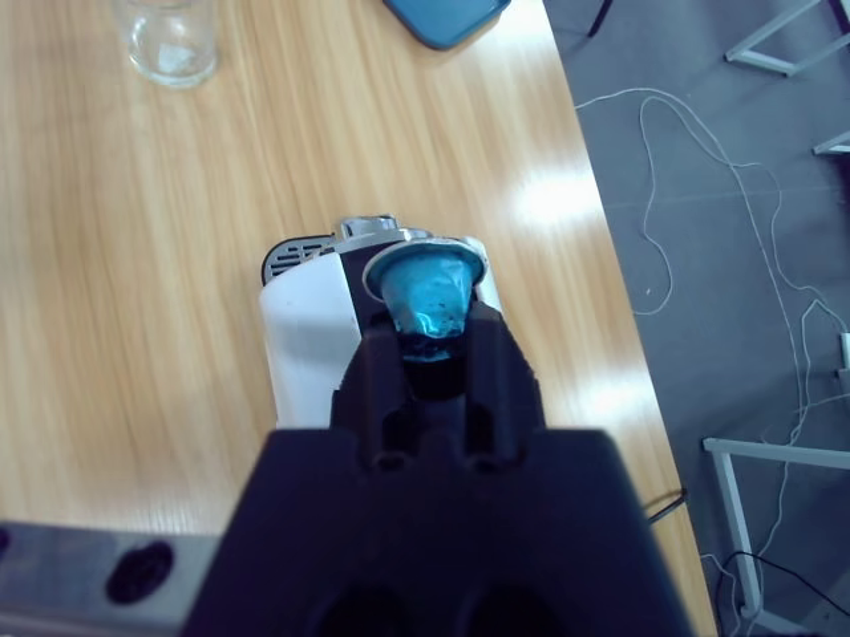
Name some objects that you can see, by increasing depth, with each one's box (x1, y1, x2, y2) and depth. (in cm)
clear glass cup: [113, 0, 218, 88]; 32.2 cm
white metal frame: [703, 438, 850, 634]; 153.2 cm
white metal frame: [725, 0, 850, 77]; 209.2 cm

